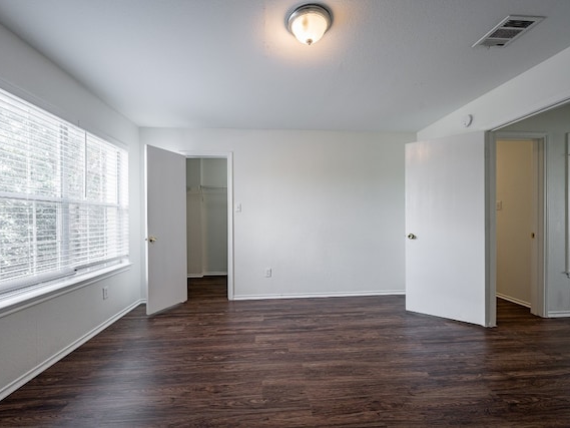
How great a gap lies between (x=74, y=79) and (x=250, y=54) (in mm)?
1635

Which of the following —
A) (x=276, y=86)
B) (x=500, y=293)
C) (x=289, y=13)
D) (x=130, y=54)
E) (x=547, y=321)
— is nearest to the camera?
(x=289, y=13)

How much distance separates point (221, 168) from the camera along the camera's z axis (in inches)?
205

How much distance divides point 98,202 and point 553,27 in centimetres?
388

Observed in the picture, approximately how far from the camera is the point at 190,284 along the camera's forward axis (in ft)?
14.8

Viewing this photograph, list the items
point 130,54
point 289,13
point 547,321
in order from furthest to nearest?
1. point 547,321
2. point 130,54
3. point 289,13

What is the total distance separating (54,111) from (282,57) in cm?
184

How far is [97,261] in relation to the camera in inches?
102

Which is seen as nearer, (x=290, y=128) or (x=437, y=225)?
(x=437, y=225)

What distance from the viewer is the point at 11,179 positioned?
1.70 meters

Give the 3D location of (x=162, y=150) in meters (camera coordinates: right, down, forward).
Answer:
(-1.48, -0.76, 3.14)

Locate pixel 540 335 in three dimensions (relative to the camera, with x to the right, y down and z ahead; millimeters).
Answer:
(2424, 1151, 2492)

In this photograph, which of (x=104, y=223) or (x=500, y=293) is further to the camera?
(x=500, y=293)

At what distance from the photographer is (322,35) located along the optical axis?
165 centimetres

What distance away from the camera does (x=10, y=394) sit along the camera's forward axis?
1.66m

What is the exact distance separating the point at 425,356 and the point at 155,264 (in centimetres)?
286

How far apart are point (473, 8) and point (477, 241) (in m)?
2.10

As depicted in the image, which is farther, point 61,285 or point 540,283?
point 540,283

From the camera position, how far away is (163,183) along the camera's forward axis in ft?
10.4

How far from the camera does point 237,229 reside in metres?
3.57

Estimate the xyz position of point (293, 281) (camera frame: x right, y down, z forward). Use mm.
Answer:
(111, 936, 3637)

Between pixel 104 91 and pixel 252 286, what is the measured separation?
2.75 metres

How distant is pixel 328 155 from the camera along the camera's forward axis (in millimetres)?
3676
